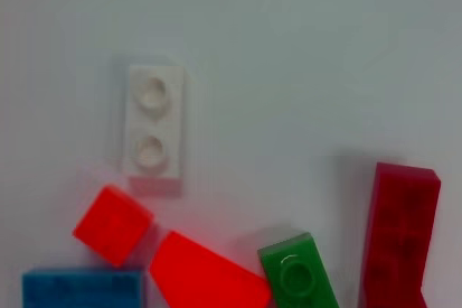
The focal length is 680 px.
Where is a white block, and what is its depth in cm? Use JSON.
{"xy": [153, 99], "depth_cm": 18.7}
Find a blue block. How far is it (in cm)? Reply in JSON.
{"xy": [66, 301], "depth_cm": 18.3}
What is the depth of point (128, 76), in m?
0.191
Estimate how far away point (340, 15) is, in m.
0.194
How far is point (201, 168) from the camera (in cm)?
19.3
